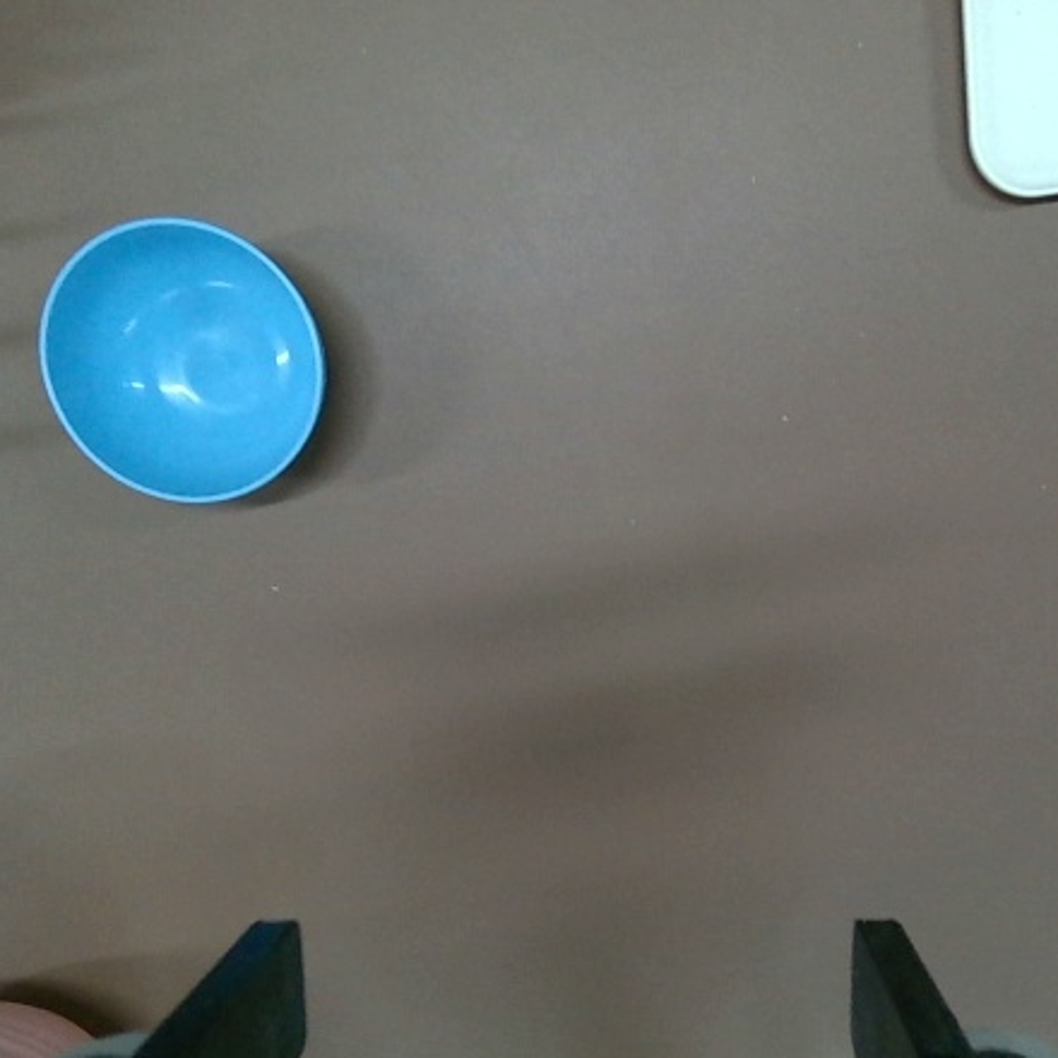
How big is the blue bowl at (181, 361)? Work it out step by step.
Real span ≈ 13.7 cm
Edges: (87, 455), (277, 264)
Apparent span = sqrt((277 - 87)^2 + (455 - 264)^2) = 269 px
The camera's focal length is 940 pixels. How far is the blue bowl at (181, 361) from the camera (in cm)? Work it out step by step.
Depth = focal length * real span / apparent span = 940 * 13.7 / 269 = 47.9 cm
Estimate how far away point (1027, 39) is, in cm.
47.9
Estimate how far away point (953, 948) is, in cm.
60.4
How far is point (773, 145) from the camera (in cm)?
48.8
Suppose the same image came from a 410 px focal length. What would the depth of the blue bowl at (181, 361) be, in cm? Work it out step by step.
Depth = focal length * real span / apparent span = 410 * 13.7 / 269 = 20.9 cm
